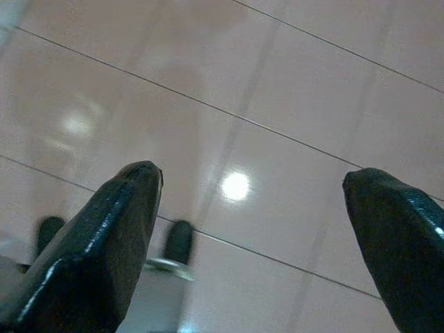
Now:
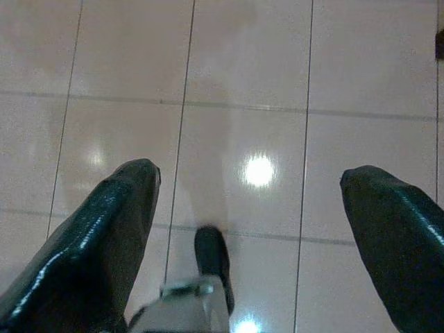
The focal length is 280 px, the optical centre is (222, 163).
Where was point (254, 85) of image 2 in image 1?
[299, 118]
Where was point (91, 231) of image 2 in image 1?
on the gripper
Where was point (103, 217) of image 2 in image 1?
on the gripper
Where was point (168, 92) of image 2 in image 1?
[220, 99]
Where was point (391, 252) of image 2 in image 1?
on the gripper
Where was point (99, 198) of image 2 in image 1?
on the gripper
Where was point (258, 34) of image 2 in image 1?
[313, 73]
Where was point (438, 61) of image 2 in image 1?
out of view
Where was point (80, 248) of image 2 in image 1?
on the gripper
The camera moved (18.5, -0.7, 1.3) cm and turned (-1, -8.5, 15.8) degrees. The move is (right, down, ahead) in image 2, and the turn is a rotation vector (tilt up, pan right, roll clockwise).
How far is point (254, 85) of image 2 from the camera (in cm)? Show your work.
Match in image 1: (299, 118)
Lens distortion: small
Without the rotation = (299, 118) rotated by (1, 8.5, -15.8) degrees = (329, 84)
Shift in x = 329 − 254 = 75 px
Pixels from centre = 329 − 222 = 107 px
Depth = (focal length × move right − pixels from centre × move ahead) ÷ shift = (280 × 18.5 − 107 × 1.3) ÷ 75 = (5180 − 139.1) ÷ 75 = 5040.9 ÷ 75 = 67.2 cm
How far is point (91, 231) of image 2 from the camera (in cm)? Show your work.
Match in image 1: it moves with the camera, so can't triangulate
Depth by eye ≈ 6.0 cm
